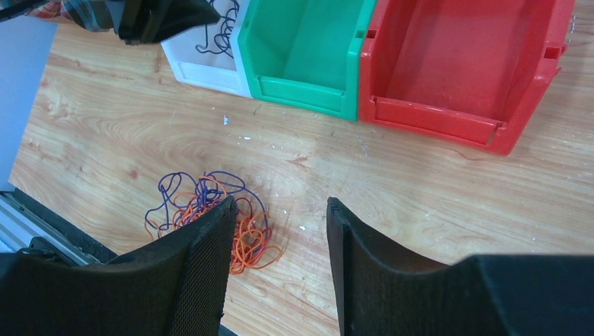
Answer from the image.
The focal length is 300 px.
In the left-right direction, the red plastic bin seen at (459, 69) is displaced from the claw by 0.15 m right.
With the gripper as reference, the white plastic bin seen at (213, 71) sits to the left.
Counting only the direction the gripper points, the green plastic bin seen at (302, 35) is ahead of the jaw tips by 0.26 m.
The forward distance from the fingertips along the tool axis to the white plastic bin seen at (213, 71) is 0.22 m.
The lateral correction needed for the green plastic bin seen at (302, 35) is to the right.
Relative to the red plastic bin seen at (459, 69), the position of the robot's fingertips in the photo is lower.
